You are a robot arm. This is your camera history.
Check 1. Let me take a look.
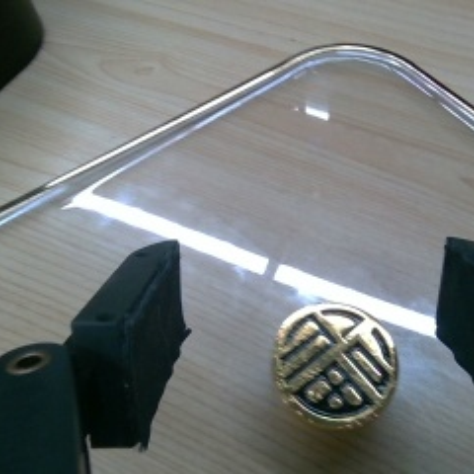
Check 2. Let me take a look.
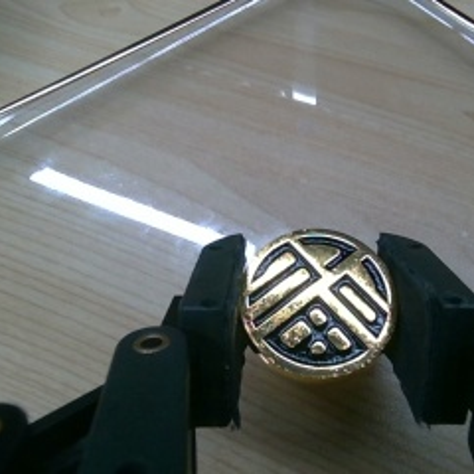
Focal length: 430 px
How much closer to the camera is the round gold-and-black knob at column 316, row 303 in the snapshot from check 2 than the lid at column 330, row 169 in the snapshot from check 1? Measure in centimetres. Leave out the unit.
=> 9.5
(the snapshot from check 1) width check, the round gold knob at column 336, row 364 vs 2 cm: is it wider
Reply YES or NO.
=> YES
